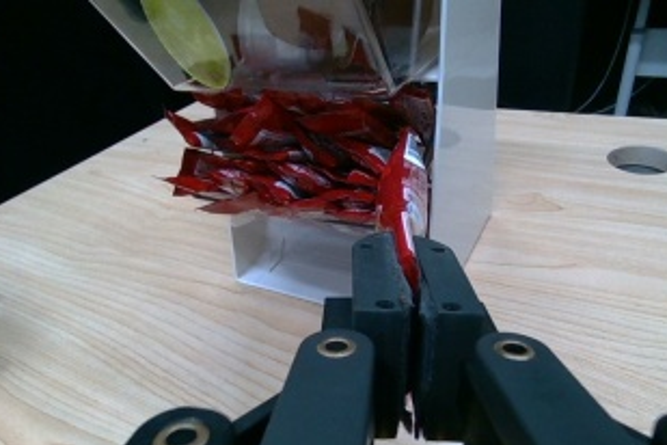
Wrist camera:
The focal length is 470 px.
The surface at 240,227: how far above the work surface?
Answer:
Its height is 0.034 m.
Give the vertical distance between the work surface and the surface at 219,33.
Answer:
It's 0.158 m up.
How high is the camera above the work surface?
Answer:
The camera is at 0.192 m.
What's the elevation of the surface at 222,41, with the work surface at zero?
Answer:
It's 0.155 m up.
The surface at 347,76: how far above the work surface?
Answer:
Its height is 0.137 m.
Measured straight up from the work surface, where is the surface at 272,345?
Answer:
Its height is 0.000 m.
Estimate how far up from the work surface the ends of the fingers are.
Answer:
The drop is 0.118 m.
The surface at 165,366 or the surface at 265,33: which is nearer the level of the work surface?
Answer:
It's the surface at 165,366.
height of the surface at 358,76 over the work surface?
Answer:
Its height is 0.137 m.
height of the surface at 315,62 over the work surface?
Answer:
It's 0.144 m up.
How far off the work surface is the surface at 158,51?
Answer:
It's 0.150 m up.
